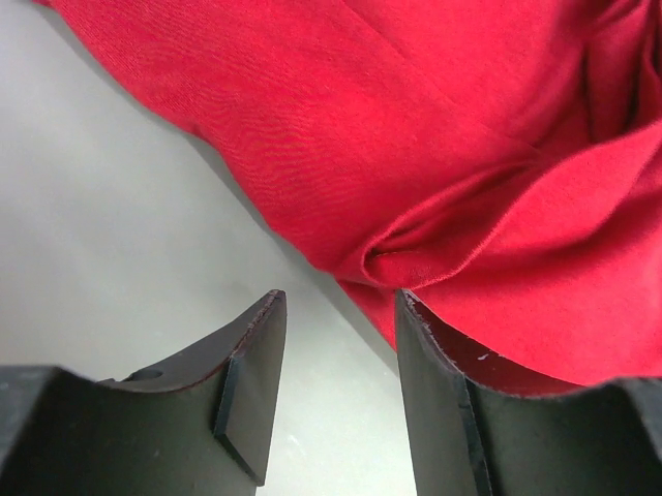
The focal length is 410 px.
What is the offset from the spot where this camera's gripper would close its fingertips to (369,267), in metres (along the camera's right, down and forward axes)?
(0.012, -0.012, 0.008)

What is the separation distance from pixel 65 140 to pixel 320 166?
0.09 meters

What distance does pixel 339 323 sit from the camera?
0.595ft

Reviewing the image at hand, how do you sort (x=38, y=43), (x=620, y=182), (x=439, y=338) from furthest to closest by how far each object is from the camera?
1. (x=620, y=182)
2. (x=38, y=43)
3. (x=439, y=338)

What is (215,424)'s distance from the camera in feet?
0.23

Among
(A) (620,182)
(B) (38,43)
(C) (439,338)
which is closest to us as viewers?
(C) (439,338)

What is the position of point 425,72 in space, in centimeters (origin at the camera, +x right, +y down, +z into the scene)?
(3.5, -7.0, 15.9)

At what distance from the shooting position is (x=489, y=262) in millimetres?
163

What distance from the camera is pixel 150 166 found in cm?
15.4

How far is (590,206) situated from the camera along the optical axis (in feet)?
0.53

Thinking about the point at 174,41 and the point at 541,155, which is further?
the point at 541,155

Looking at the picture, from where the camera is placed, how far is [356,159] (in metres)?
0.16

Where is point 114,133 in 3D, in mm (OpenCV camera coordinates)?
(-83, -43, 149)

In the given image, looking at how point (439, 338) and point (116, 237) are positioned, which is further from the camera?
point (116, 237)

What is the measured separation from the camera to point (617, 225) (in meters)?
0.17

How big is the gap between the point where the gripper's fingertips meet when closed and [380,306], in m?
0.02

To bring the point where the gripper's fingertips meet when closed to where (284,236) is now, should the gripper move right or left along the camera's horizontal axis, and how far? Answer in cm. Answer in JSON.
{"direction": "left", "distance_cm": 2.1}

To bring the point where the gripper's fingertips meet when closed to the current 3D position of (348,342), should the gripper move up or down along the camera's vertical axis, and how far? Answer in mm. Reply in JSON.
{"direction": "down", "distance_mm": 24}

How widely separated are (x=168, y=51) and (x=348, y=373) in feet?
0.49

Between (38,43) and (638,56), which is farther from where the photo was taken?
(638,56)

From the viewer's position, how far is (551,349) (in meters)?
0.17

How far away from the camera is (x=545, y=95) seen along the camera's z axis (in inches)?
6.74

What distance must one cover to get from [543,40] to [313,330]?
0.517 feet

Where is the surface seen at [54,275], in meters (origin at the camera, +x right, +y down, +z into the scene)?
(-0.107, 0.010, 0.152)

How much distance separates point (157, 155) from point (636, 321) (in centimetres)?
21.4

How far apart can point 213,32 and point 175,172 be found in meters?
0.05

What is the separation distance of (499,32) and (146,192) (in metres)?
0.16
